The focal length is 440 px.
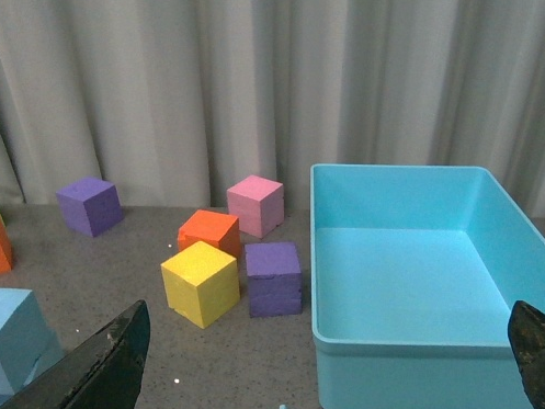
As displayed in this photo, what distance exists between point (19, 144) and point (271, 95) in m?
0.400

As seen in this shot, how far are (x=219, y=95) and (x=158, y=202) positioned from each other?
0.202 m

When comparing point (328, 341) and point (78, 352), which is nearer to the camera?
point (78, 352)

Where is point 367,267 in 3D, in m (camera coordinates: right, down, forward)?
(0.123, 0.081, 0.560)

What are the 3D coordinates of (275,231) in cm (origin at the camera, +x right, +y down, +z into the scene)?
(0.5, 4.1, 64.9)

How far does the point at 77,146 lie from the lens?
66.5 cm

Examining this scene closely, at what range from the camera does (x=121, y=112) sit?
65.6 centimetres

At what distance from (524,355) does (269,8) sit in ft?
1.877

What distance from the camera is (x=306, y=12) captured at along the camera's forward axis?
0.606m

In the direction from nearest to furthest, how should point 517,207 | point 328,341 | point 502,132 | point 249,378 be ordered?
1. point 328,341
2. point 249,378
3. point 517,207
4. point 502,132

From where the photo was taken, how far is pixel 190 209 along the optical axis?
705 millimetres

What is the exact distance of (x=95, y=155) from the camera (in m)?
0.698

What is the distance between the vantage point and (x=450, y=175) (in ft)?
1.970

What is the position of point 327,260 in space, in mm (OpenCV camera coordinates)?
(73, 74, 578)

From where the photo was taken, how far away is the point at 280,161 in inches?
28.04

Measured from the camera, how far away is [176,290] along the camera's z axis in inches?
18.64

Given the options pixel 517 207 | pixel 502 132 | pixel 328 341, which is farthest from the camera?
pixel 502 132

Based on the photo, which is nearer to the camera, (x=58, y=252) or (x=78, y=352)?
(x=78, y=352)

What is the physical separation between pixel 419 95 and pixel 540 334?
597 mm

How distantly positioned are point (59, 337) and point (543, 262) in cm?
50.9

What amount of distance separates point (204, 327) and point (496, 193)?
1.290 ft

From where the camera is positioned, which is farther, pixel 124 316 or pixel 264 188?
pixel 264 188

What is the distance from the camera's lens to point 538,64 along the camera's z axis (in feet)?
1.963
